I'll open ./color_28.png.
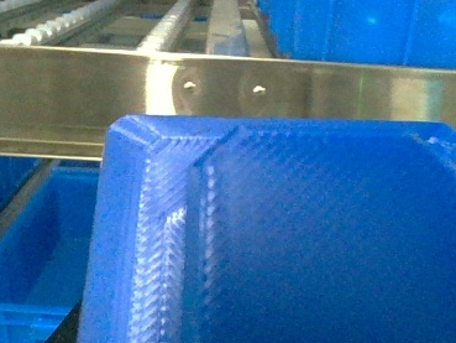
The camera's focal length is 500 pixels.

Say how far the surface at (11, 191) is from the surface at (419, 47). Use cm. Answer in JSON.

{"answer_cm": 112.6}

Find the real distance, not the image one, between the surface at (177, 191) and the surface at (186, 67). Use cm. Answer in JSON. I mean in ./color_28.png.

{"answer_cm": 33.7}

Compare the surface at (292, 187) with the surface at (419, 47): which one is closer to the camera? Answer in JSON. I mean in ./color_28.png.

{"answer": "surface at (292, 187)"}

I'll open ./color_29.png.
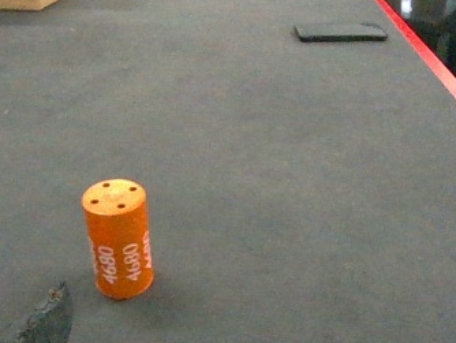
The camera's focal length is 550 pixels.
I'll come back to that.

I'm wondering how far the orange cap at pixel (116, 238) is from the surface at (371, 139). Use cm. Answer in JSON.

{"answer_cm": 39.6}

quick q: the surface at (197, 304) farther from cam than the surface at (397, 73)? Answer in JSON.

{"answer": false}

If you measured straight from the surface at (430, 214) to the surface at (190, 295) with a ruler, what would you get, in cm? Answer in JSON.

{"answer_cm": 25.6}

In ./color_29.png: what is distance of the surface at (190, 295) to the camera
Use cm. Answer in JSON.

{"answer_cm": 41.7}

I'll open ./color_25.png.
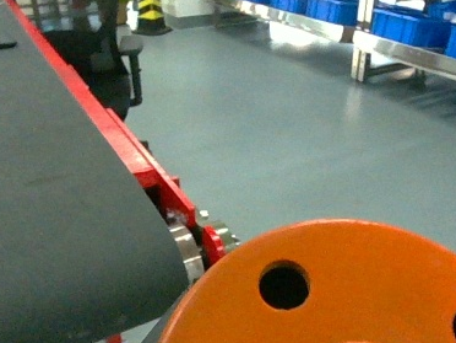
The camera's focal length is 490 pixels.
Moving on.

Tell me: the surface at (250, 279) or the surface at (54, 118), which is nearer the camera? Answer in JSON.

{"answer": "surface at (250, 279)"}

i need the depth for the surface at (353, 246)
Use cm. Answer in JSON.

{"answer_cm": 7.7}

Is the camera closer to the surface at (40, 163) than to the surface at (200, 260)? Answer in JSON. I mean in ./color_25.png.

{"answer": false}

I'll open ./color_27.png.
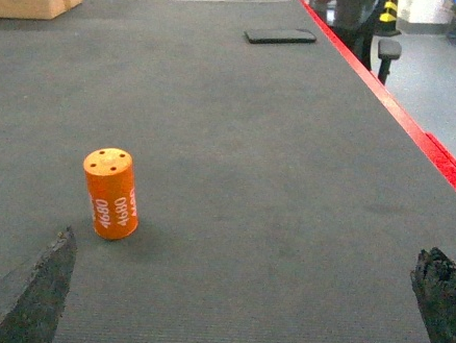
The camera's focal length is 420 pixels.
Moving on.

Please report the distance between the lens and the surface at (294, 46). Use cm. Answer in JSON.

{"answer_cm": 101.5}

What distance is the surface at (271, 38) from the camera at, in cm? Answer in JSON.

{"answer_cm": 102.8}

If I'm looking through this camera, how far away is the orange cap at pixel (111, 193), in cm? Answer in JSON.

{"answer_cm": 37.8}

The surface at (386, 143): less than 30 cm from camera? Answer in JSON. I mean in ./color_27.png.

{"answer": false}

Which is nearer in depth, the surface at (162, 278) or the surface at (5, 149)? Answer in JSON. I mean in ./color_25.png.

{"answer": "surface at (162, 278)"}

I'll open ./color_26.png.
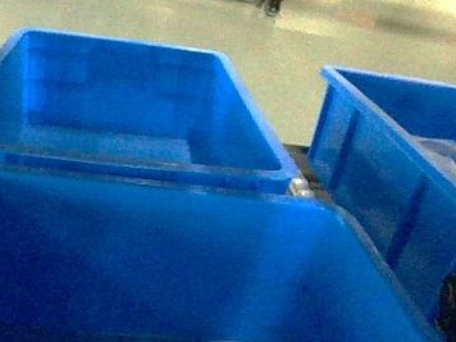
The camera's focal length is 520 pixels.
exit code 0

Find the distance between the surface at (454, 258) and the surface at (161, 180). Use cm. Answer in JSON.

{"answer_cm": 30.3}

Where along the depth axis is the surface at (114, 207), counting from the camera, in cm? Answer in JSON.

{"answer_cm": 40.1}

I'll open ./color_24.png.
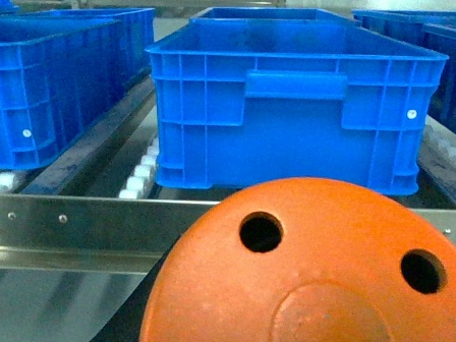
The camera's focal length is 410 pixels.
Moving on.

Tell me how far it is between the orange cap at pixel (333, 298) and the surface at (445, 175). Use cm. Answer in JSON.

{"answer_cm": 49.8}

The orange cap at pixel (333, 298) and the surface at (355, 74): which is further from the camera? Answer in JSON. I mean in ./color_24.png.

{"answer": "surface at (355, 74)"}

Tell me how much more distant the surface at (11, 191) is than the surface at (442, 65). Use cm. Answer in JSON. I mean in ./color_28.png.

{"answer_cm": 85.3}

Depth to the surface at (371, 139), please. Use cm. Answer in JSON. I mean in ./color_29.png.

{"answer_cm": 67.4}

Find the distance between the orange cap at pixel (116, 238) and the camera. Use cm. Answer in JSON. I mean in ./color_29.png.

{"answer_cm": 38.2}

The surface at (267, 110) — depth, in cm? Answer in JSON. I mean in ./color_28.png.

{"answer_cm": 41.3}

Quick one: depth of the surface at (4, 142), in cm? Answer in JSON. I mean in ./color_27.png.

{"answer_cm": 56.0}

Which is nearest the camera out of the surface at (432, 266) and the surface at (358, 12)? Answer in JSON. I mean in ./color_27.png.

{"answer": "surface at (432, 266)"}

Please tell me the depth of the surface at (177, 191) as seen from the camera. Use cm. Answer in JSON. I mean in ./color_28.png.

{"answer_cm": 7.1}

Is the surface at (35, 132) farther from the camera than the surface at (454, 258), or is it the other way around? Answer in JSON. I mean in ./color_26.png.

{"answer": "surface at (35, 132)"}

